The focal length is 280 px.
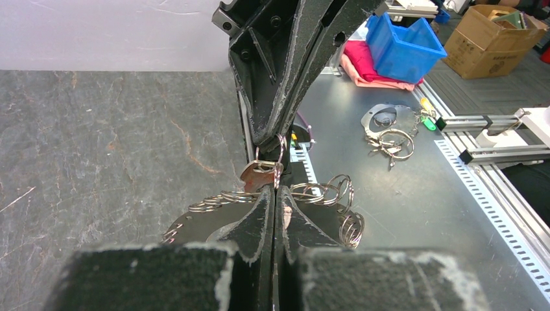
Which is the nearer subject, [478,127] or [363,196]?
[363,196]

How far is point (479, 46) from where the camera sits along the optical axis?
2.41m

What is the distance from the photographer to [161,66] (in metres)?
0.76

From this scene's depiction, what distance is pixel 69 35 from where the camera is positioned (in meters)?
0.66

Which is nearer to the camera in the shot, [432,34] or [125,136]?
[125,136]

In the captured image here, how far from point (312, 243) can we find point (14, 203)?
1.902 ft

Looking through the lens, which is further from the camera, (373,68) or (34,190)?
(373,68)

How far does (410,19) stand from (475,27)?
1.70 meters

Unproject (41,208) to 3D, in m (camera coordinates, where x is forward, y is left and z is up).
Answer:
(0.452, 0.389, -0.085)

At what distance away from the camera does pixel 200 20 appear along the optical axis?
69.1 centimetres

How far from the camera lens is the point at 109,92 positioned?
0.65m

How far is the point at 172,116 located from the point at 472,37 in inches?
112.21

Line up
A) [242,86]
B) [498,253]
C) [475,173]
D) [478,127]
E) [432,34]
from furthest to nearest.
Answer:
[432,34] > [478,127] > [475,173] > [498,253] > [242,86]

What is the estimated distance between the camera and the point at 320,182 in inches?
22.25

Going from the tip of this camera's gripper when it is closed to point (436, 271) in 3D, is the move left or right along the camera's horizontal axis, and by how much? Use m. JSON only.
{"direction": "right", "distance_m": 0.020}

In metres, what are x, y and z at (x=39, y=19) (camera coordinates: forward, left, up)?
(0.625, 0.538, 0.308)

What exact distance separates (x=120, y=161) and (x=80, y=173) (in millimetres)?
68

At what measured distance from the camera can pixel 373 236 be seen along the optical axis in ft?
1.65

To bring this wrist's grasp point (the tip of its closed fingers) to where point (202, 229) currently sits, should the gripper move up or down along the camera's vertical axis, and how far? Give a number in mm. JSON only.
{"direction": "down", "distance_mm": 27}

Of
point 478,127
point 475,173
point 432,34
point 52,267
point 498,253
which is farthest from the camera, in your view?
point 432,34

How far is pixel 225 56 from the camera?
2.548ft

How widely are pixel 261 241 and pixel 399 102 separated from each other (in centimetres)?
80.1

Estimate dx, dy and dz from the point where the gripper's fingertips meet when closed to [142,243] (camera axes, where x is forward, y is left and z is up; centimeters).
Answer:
(29.0, 21.5, -11.9)

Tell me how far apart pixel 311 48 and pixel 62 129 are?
1.992 ft

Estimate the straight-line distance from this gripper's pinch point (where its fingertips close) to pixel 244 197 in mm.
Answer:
22

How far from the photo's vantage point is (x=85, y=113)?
1.964 feet

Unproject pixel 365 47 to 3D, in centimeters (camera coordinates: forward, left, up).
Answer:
(87.1, -26.8, 34.0)
